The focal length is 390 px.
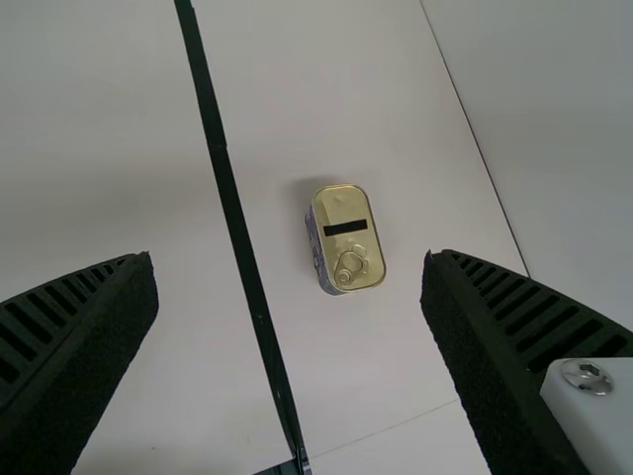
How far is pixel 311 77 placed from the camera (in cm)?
45.2

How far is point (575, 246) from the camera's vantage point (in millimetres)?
396

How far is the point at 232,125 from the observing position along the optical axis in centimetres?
41.3

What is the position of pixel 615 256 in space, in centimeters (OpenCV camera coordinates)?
(28.1, 1.9, 36.1)

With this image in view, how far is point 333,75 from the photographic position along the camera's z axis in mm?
460

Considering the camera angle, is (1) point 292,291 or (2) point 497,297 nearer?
(2) point 497,297

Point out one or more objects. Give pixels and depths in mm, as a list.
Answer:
- tin [348, 242]: 361 mm

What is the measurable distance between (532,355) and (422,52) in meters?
0.513

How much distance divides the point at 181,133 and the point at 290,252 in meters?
0.166

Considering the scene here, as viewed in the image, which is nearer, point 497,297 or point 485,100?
point 497,297

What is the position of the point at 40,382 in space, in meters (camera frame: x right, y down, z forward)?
(-0.047, 0.025, 0.066)

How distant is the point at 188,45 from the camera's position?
0.426 m

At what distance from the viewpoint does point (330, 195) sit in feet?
1.203

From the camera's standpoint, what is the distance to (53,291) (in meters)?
0.090

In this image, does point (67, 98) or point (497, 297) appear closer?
point (497, 297)

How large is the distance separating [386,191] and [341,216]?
0.095 metres

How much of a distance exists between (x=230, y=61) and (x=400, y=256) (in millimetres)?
286

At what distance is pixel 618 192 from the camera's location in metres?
0.346
